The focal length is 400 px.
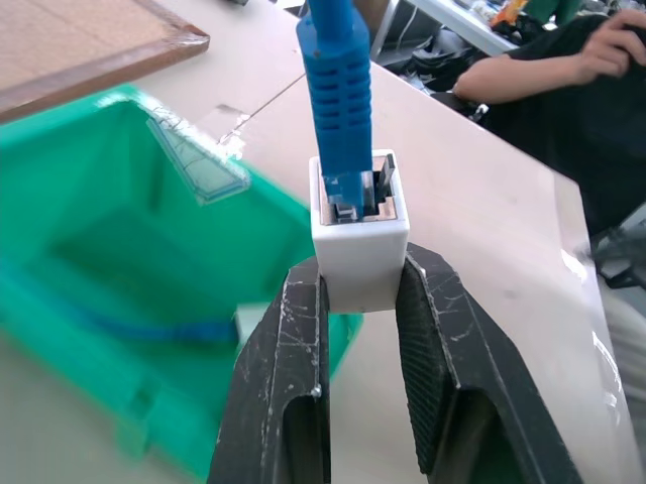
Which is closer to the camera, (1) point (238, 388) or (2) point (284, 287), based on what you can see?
(1) point (238, 388)

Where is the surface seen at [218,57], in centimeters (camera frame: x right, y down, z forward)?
(-11.4, -20.3, 43.1)

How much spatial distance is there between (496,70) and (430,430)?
36.19 inches

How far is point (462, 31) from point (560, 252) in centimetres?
77.9

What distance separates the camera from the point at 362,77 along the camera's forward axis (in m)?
0.066

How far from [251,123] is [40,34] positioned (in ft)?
0.600

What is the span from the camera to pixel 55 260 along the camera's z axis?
210mm

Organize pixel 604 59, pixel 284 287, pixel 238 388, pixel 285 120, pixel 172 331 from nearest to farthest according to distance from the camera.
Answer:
pixel 238 388
pixel 284 287
pixel 172 331
pixel 285 120
pixel 604 59

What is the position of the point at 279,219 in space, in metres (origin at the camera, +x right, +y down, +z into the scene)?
(-0.023, -0.013, 0.212)

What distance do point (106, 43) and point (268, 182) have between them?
0.851 ft

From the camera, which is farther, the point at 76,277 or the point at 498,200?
the point at 498,200

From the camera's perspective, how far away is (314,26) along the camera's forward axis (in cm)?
6.4

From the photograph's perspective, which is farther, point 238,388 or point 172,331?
point 172,331

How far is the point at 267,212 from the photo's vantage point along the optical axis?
0.700 ft

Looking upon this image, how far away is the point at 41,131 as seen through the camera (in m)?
0.175

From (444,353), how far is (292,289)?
31 mm

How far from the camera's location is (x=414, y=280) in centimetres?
7.9

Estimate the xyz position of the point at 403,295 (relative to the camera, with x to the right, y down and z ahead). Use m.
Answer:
(0.017, 0.011, 0.086)

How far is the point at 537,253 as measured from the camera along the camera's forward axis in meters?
0.404

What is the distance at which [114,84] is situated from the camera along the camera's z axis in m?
0.332

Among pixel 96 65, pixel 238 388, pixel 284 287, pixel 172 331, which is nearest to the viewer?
pixel 238 388

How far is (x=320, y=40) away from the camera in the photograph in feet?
0.209

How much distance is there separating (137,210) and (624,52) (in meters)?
0.765
